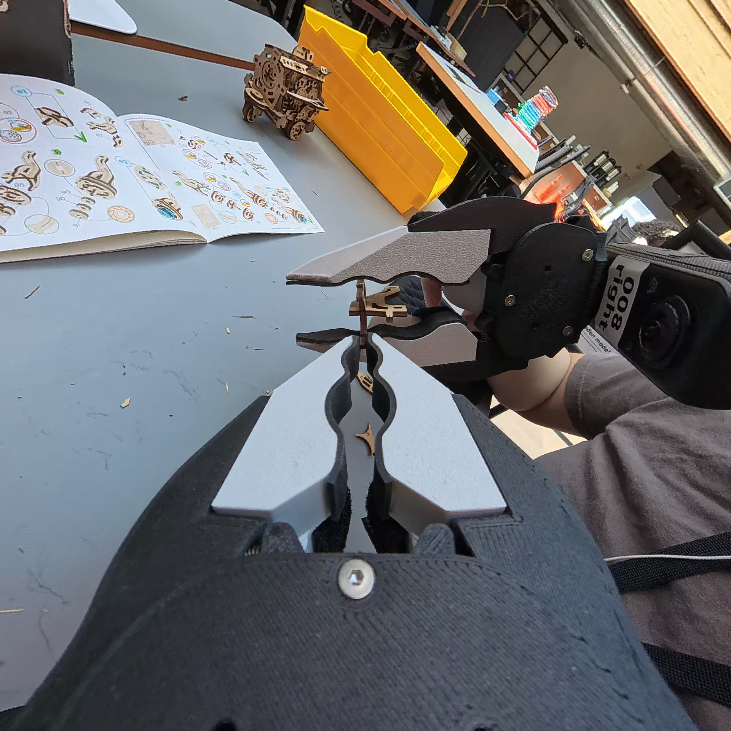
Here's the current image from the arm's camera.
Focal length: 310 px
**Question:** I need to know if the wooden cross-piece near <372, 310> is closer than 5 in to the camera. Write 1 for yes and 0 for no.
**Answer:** 0

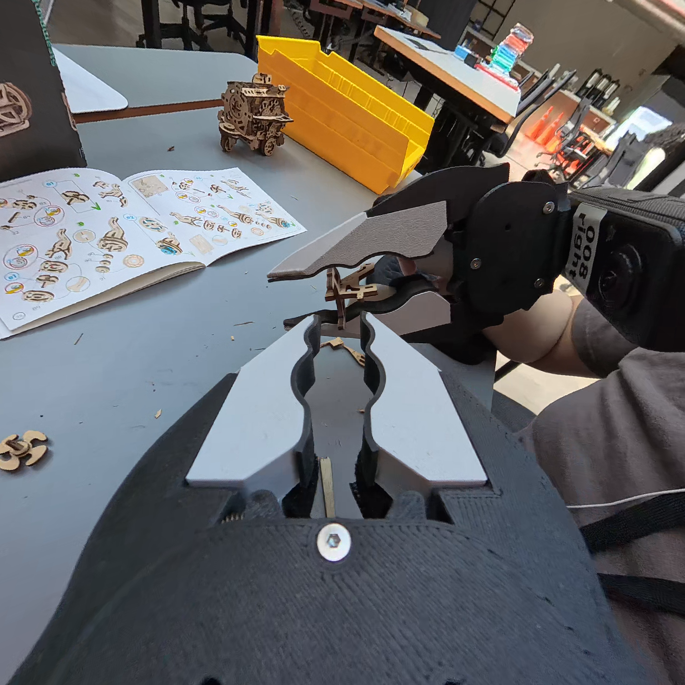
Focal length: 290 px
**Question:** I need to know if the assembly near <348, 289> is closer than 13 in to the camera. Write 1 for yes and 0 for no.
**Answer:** 1

